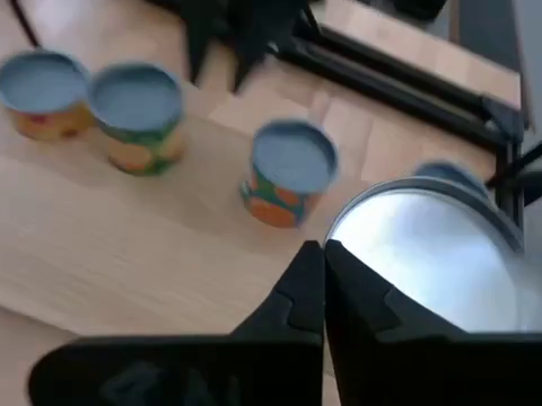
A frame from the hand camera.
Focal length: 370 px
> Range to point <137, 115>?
25.9 cm
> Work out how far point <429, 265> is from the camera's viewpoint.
10.8 cm
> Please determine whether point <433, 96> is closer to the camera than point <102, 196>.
nope
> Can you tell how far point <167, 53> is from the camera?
42.2 cm
